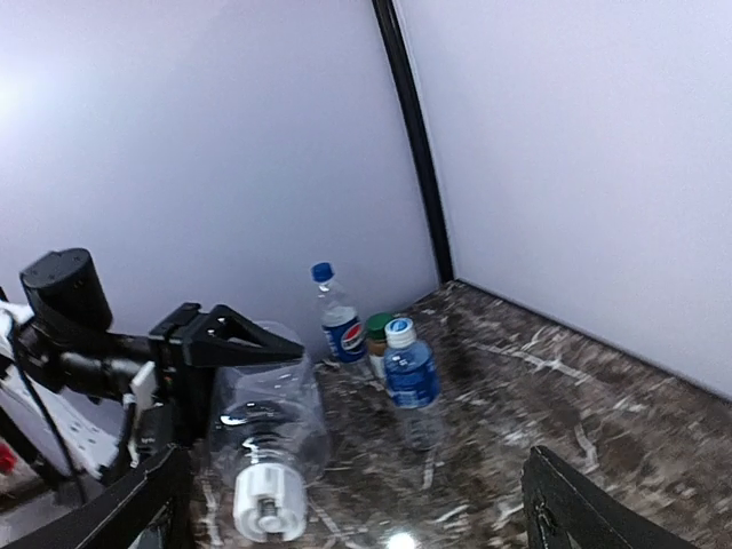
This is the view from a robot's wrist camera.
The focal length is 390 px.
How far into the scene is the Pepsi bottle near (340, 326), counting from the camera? It's 612 mm away.
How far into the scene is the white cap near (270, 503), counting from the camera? It's 153 mm away.
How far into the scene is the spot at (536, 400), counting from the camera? It's 532 mm away.
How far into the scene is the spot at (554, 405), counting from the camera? It's 514 mm away.
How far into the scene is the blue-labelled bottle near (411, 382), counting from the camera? It's 457 mm away.
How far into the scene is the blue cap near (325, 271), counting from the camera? It's 587 mm away.
